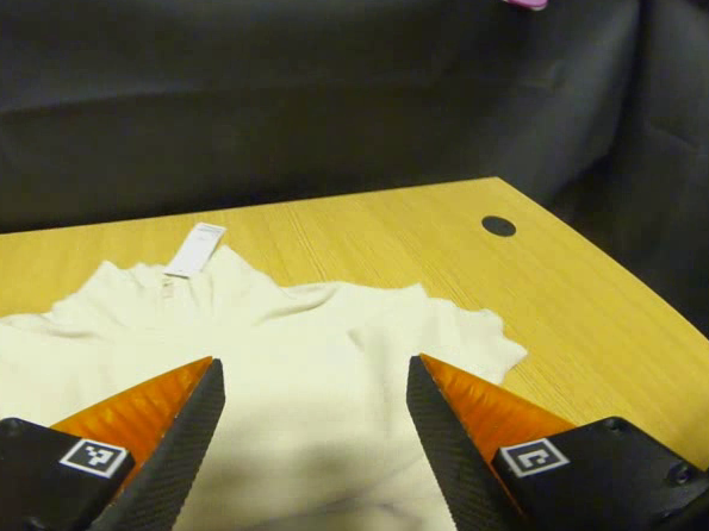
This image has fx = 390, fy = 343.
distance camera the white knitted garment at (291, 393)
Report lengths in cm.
25.5 cm or so.

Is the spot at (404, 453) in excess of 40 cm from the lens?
nope

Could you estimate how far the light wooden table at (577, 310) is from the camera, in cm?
It's about 38.4 cm away.

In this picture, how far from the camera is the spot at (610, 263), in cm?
Close to 46.3 cm.

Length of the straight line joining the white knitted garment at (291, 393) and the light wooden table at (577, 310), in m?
approx 0.326 m

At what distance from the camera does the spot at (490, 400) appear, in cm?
I'd say 11.4 cm.

